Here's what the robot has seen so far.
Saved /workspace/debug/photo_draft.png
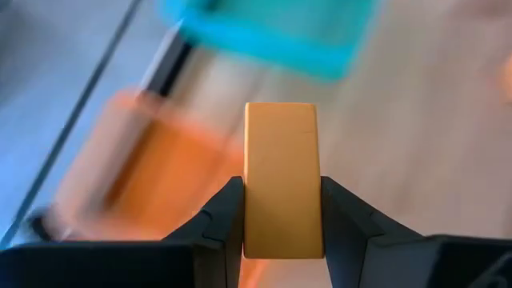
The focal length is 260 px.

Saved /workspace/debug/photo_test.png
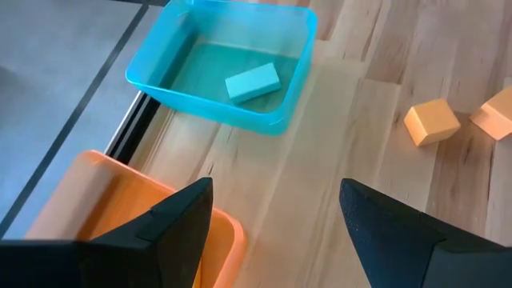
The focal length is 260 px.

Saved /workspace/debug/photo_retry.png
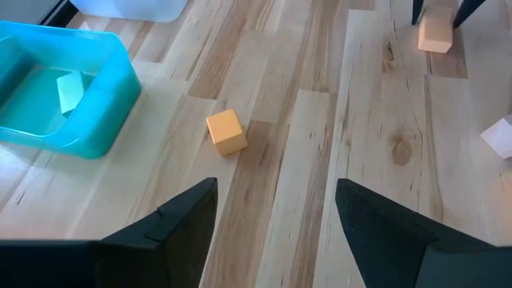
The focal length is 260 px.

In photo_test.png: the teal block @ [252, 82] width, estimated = 3.3 centimeters
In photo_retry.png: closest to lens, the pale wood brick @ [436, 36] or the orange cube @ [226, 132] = the orange cube
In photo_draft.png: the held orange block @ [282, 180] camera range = 9.2 centimeters
